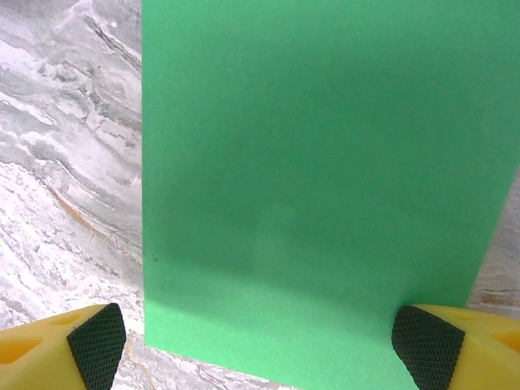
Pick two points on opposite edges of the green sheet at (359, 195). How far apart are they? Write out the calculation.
Actual span ≈ 9.7 cm
Endpoints: (144, 195), (505, 195)
Span in pixels = 505 − 144 = 361 px
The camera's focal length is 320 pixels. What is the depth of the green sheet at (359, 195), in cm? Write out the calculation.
Depth = focal length × actual span / span in pixels = 320 × 9.7 / 361 = 8.6 cm
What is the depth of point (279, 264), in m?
0.094
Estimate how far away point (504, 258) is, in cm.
7.9
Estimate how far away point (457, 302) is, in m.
0.085
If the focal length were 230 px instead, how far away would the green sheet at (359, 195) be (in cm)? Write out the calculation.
Depth = focal length × actual span / span in pixels = 230 × 9.7 / 361 = 6.2 cm
